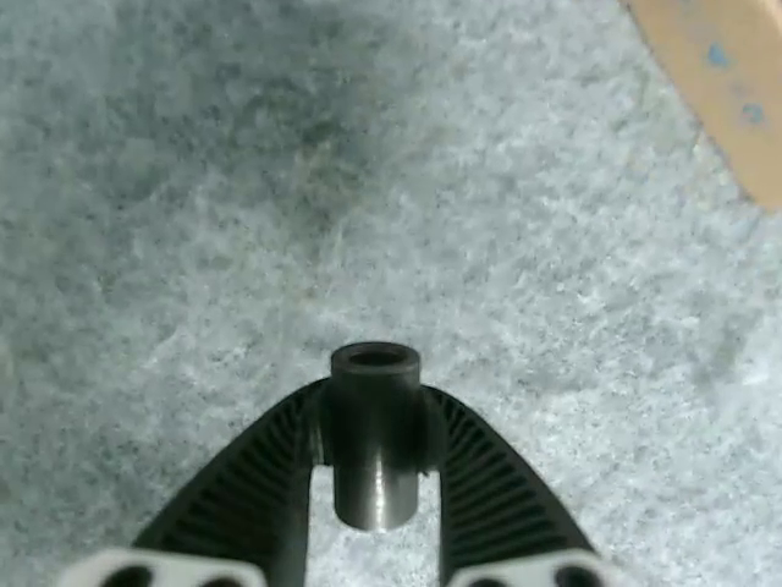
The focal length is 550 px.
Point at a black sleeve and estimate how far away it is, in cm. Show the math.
Position in the image: (375, 465)
Endpoints: (373, 343), (373, 530)
Apparent size = 530 - 343 = 187 px
True size ≈ 4.0 cm
Distance = focal length · true size / apparent size = 550 · 4.0 / 187 = 11.8 cm
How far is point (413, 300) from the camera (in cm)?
19.6
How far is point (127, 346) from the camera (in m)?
0.186
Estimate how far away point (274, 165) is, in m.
0.187
